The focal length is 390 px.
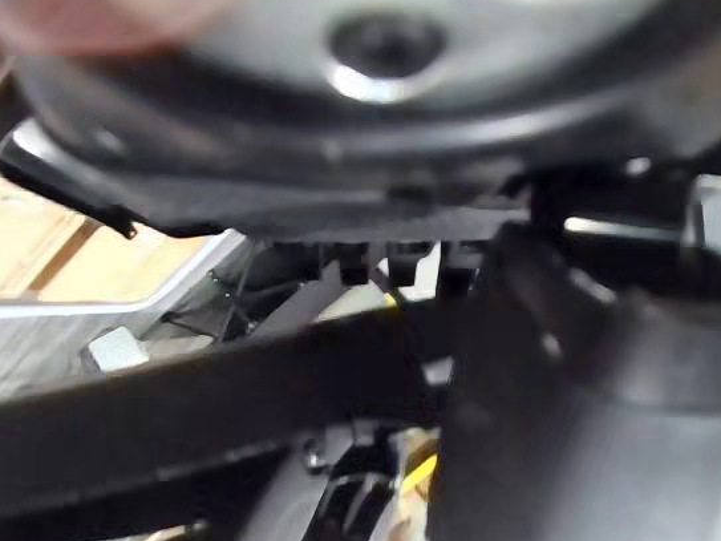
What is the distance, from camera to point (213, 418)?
4.47 inches

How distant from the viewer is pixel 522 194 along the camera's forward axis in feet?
0.169

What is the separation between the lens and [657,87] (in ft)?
0.134

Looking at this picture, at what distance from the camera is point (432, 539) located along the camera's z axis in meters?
0.063

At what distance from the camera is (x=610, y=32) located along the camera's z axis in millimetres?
39

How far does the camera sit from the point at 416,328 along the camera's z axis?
109 mm

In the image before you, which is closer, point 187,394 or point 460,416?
point 460,416

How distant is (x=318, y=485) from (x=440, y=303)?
0.060 m

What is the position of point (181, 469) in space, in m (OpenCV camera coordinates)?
(-0.050, 0.056, 0.109)

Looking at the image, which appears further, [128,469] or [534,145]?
[128,469]

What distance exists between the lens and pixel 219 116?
0.047m

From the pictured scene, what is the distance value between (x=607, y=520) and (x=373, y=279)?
0.264 feet

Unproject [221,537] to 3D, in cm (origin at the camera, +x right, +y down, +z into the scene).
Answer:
(-3.5, 6.7, 9.5)

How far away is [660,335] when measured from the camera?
3.6 cm

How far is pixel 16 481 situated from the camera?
0.369 feet

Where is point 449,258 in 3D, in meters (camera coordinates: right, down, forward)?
(0.022, -0.003, 0.098)

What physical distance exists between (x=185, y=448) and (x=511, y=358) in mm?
103

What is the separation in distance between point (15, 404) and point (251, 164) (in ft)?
0.440

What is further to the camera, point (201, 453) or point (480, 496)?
point (201, 453)

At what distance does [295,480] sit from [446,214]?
8.0 cm

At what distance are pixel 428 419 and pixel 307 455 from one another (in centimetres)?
3.3
